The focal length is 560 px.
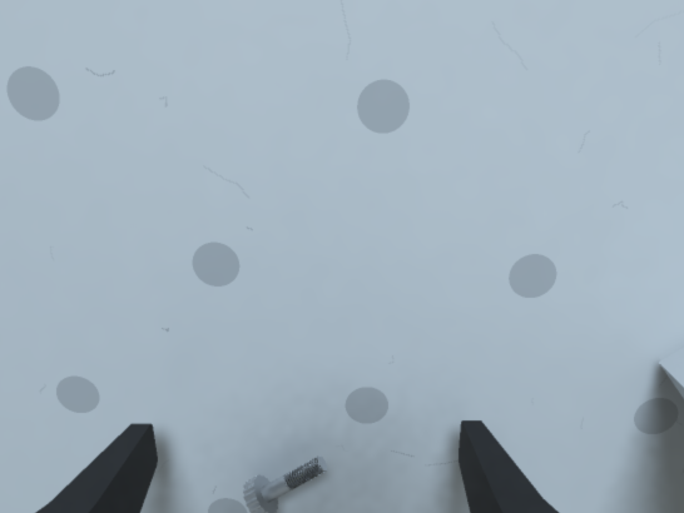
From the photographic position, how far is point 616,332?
15.3 centimetres

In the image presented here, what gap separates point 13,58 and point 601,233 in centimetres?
15.0

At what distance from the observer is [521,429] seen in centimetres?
16.4

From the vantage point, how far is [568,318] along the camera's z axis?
5.99 inches

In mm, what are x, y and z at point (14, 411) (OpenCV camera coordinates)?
(-96, 45, 166)

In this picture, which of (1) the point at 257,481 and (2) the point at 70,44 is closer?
(2) the point at 70,44

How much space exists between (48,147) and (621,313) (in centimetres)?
15.4

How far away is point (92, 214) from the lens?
14.5 cm

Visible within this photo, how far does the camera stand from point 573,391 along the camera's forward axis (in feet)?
0.524

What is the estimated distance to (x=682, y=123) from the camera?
13.5 cm

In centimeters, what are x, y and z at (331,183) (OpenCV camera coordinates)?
(-0.3, -1.8, 14.1)

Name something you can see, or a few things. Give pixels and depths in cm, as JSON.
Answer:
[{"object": "bolt", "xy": [268, 491], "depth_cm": 16.4}]

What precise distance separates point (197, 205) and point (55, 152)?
0.036m

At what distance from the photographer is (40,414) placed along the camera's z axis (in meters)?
0.166

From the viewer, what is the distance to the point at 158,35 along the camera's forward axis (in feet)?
0.429

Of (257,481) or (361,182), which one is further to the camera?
(257,481)

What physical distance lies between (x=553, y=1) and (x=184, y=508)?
0.572 feet
